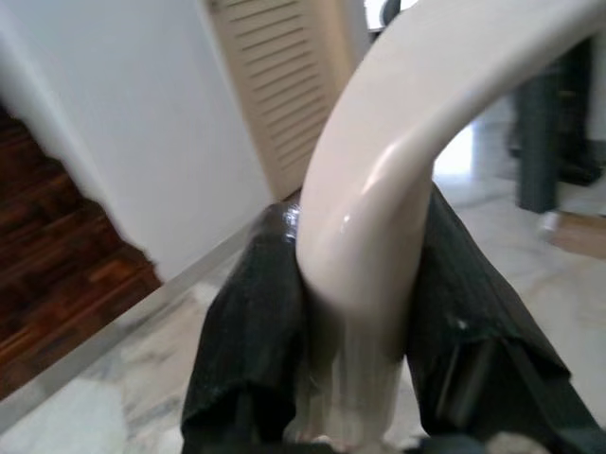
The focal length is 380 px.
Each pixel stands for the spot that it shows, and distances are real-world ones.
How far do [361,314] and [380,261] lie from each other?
0.011m

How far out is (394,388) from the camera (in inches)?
3.35

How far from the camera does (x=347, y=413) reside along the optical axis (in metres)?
0.081

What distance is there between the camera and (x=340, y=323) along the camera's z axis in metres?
0.064

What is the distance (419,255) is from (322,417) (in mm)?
44

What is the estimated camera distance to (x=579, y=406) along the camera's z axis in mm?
68

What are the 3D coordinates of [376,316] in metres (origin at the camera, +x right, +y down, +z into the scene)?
(0.012, 0.016, 0.063)

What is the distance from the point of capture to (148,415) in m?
0.985

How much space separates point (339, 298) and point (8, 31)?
3.919ft

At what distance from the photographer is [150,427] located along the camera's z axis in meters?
0.963

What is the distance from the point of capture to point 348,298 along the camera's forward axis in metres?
0.061

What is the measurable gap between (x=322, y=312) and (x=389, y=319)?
0.038 ft

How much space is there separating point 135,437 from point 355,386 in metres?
1.104

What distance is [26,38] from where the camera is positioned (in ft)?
3.050

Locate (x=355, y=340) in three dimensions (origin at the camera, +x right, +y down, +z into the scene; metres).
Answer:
(0.009, 0.021, 0.067)

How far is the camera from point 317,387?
7.7 cm

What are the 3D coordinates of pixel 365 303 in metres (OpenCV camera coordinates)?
(0.009, 0.013, 0.061)
